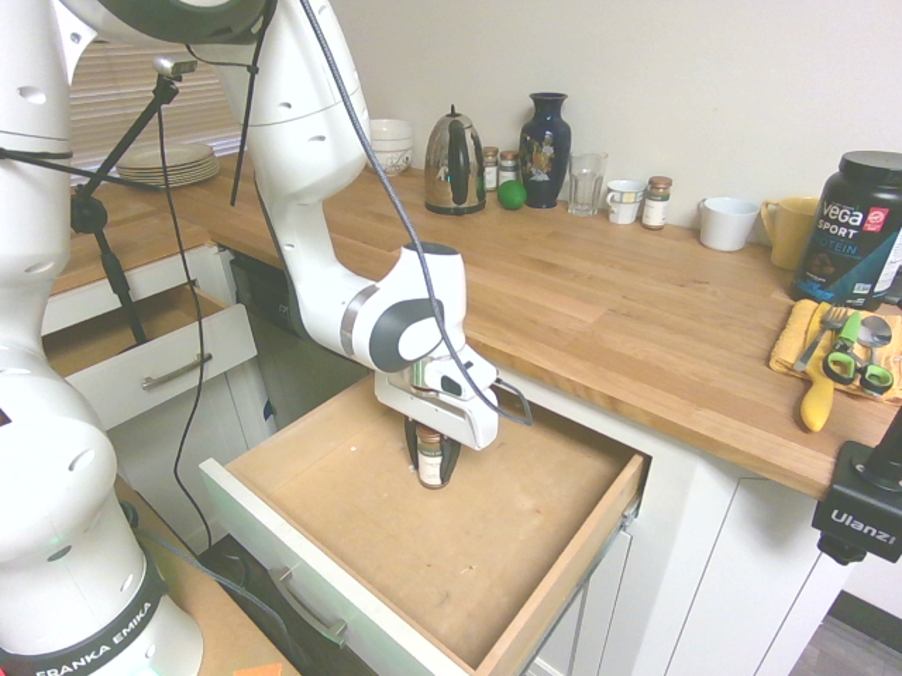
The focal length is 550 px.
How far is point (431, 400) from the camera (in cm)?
73.6
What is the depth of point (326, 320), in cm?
62.0
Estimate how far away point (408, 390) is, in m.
0.762
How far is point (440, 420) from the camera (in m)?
0.734
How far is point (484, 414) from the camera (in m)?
0.683
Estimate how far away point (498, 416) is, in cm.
70.8
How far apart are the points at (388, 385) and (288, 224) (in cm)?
29.6
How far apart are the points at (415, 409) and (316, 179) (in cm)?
38.3
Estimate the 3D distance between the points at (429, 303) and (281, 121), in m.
0.251
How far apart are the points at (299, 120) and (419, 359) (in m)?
0.281
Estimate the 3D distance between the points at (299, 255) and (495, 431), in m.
0.327
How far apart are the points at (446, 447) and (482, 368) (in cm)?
13.6
